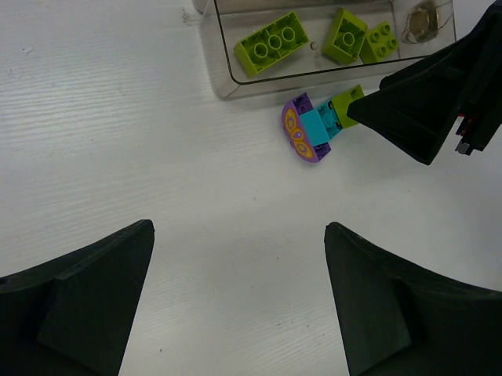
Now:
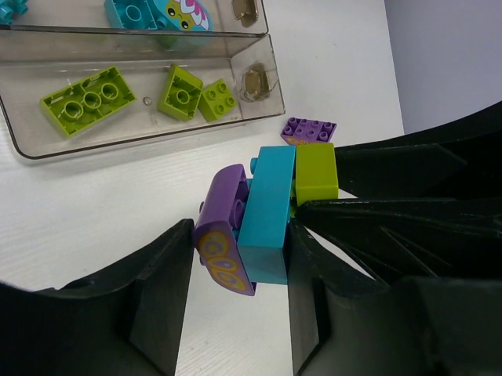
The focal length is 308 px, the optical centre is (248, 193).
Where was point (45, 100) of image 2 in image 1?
[242, 42]
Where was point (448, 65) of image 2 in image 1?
out of view
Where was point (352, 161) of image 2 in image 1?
moved
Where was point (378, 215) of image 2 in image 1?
moved
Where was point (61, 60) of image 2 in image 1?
[250, 10]
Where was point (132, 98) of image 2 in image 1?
[306, 40]
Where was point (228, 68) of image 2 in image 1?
[390, 12]
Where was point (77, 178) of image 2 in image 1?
[255, 112]
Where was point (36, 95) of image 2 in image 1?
[231, 41]
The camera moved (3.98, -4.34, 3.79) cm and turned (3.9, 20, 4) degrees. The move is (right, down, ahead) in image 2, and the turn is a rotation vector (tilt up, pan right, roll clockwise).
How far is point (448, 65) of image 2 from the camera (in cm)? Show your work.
Same point in image 1: out of view, so can't triangulate
Estimated depth ≈ 55.6 cm
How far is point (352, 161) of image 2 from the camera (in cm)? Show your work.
Same point in image 1: it moved, so can't triangulate
Estimated depth ≈ 16.1 cm
